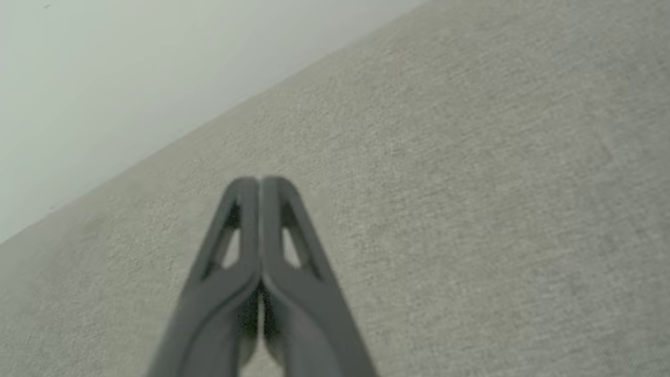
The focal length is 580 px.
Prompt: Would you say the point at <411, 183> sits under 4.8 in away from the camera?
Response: Nope

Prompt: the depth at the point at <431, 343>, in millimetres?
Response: 235 mm

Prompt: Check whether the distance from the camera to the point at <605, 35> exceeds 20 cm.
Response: Yep

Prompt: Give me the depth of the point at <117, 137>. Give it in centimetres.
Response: 74.0 cm

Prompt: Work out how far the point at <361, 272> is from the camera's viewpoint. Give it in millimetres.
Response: 275 mm

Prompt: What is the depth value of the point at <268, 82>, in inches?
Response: 26.6 in

